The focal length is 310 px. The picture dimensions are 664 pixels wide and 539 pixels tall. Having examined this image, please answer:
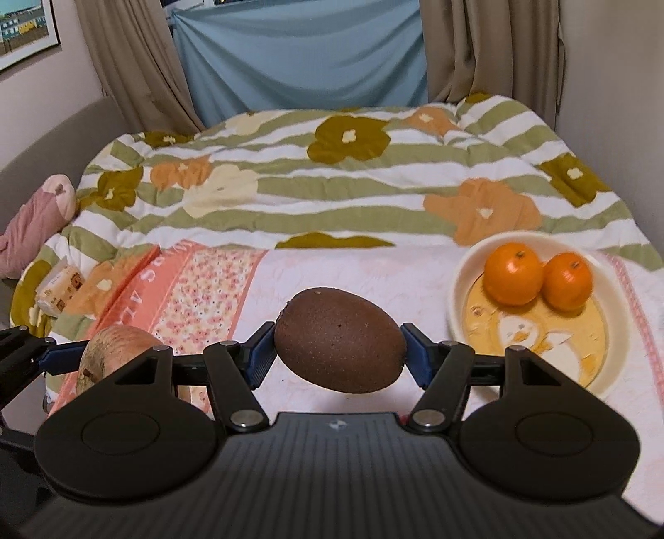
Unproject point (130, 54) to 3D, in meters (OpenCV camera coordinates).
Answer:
(-0.972, -0.959, 0.979)

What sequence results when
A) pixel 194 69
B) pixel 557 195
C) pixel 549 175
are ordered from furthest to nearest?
pixel 194 69
pixel 549 175
pixel 557 195

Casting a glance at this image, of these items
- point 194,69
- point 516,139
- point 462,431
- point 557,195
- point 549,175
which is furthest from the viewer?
point 194,69

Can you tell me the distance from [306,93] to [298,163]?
666 mm

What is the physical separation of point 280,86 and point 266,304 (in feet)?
4.33

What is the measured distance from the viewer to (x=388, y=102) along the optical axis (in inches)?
52.24

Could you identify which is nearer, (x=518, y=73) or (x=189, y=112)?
(x=518, y=73)

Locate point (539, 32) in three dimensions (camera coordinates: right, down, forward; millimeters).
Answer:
(846, -936, 812)

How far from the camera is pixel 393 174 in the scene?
76.4 centimetres

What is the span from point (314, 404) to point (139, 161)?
1.21 m

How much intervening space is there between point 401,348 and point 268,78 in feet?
4.90

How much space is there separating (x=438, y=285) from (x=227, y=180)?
757 mm

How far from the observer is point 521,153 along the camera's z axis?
2.700 ft

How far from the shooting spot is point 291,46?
1.16 m

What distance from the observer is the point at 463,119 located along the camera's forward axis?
1.00 metres

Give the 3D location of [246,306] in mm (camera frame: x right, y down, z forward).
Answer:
(-96, 52, 319)

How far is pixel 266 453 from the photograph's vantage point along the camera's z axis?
47mm

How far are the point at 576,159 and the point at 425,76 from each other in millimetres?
809

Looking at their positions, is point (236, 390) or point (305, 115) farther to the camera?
point (305, 115)

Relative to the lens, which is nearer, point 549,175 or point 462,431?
point 462,431

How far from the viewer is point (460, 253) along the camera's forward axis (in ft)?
1.12

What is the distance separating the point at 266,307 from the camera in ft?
1.03

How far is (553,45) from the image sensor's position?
803mm
